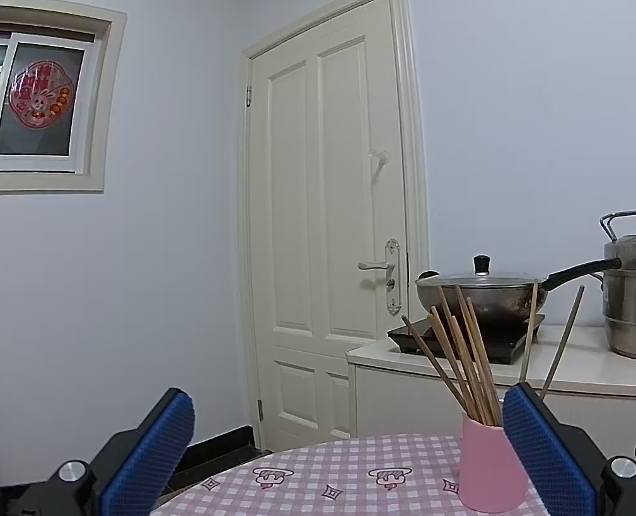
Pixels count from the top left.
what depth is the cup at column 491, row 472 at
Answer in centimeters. 32.1 cm or so.
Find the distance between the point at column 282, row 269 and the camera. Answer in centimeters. It's roughly 167.5 cm from the lens.
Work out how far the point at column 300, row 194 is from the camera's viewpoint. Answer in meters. Estimated at 1.590 m.
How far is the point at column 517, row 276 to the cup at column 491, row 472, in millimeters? It comes to 783 mm.
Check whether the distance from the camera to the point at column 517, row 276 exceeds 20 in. yep
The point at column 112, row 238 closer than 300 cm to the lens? yep
